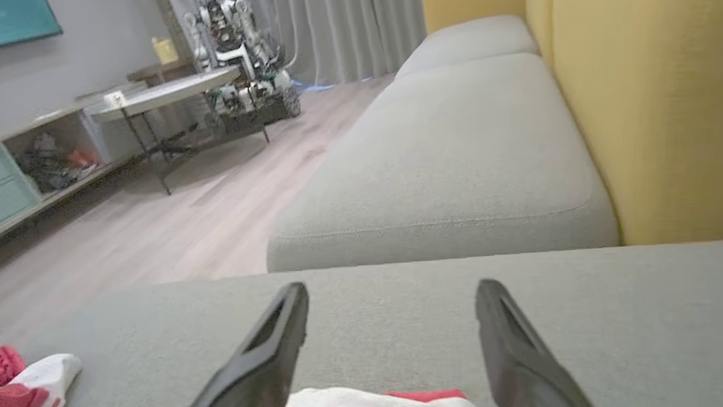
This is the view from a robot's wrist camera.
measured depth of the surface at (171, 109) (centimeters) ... 324.7
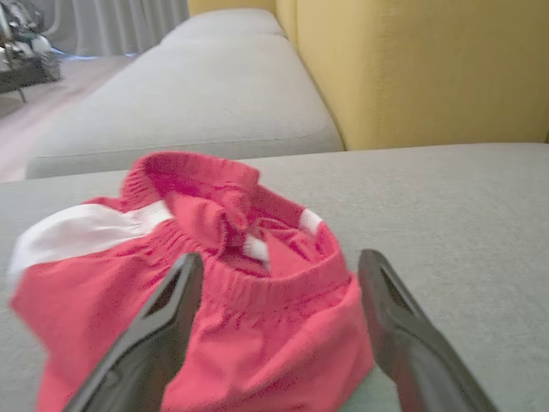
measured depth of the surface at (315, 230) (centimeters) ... 26.0
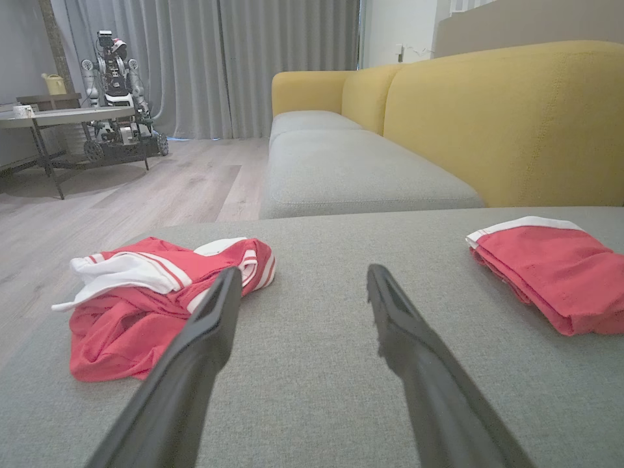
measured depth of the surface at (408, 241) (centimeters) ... 45.2
